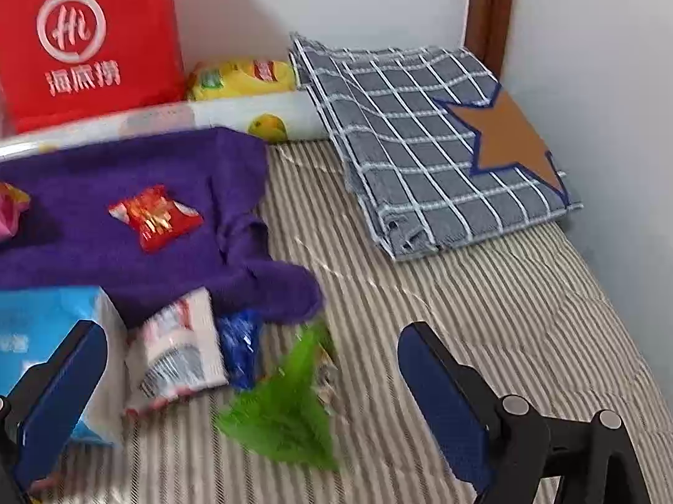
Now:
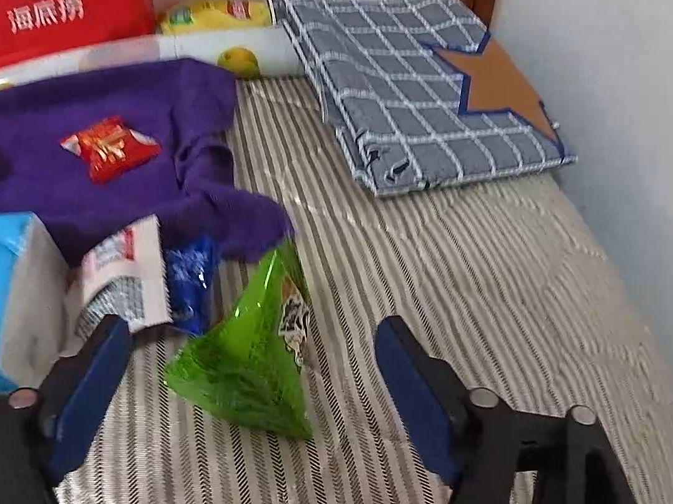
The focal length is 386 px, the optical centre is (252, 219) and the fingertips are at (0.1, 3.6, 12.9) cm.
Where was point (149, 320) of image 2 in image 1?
[209, 380]
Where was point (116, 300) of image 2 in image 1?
[178, 363]
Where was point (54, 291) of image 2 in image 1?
[118, 352]
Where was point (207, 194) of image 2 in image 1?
[249, 269]
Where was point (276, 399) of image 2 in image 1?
[310, 440]
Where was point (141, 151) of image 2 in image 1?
[185, 222]
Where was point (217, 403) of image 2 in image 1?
[262, 445]
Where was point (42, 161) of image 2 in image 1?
[89, 225]
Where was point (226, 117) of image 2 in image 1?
[259, 186]
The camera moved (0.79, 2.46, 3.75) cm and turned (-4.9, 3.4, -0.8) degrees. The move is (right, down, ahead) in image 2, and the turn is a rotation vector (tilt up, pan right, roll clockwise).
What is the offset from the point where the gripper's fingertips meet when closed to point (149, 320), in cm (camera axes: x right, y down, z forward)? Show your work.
Same point in image 1: (209, 380)
Lens distortion: small
Corrected for the turn = (209, 380) rotated by (4.9, -3.4, 0.8) degrees = (185, 343)
Disparity in x = 185 - 149 = 36 px
Pixels from centre = 185 - 252 = -67 px
Depth = (focal length * move right - pixels from centre * move ahead) / disparity = (386 * 0.79 - (-67) * 3.75) / 36 = (304.94 - (-251.25)) / 36 = 556.19 / 36 = 15.4 cm
Right of the camera ≈ -4.3 cm
Down from the camera ≈ 4.2 cm
From the fingertips = (right, down, depth) - fingertips = (-4.3, 4.2, 15.4) - (0.1, 3.6, 12.9) = (-4.4, 0.6, 2.5) cm
Between the fingers? no
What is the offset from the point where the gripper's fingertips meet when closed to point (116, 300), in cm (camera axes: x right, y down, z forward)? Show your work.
Same point in image 1: (178, 363)
Lens distortion: small
Corrected for the turn = (178, 363) rotated by (4.9, -3.4, 0.8) degrees = (155, 327)
Disparity in x = 155 - 116 = 39 px
Pixels from centre = 155 - 252 = -97 px
Depth = (focal length * move right - pixels from centre * move ahead) / disparity = (386 * 0.79 - (-97) * 3.75) / 39 = (304.94 - (-363.75)) / 39 = 668.69 / 39 = 17.1 cm
Right of the camera ≈ -6.4 cm
Down from the camera ≈ 3.8 cm
From the fingertips = (right, down, depth) - fingertips = (-6.4, 3.8, 17.1) - (0.1, 3.6, 12.9) = (-6.5, 0.2, 4.2) cm
Between the fingers? no
